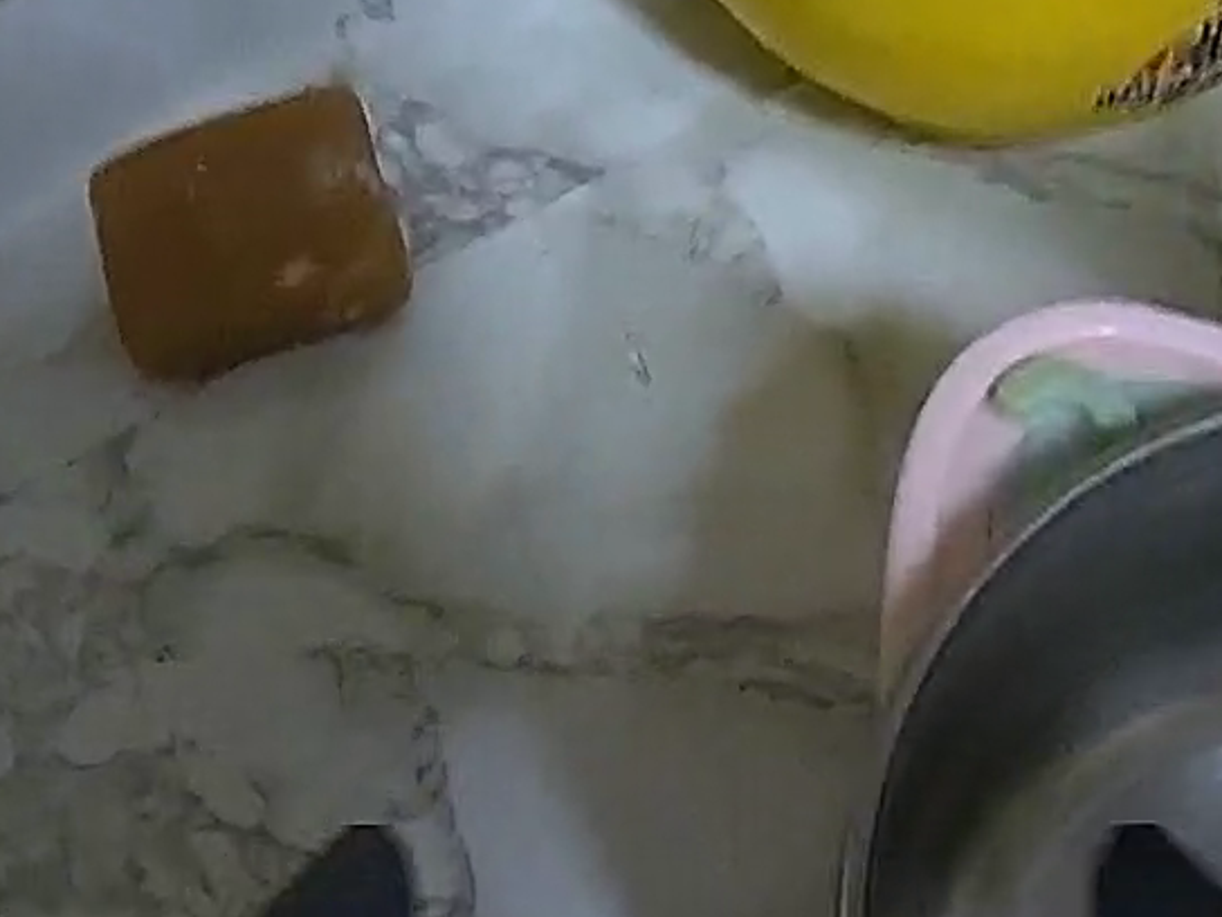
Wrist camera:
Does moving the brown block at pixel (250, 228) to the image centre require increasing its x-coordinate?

Yes

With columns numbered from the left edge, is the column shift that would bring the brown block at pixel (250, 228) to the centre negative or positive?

Positive

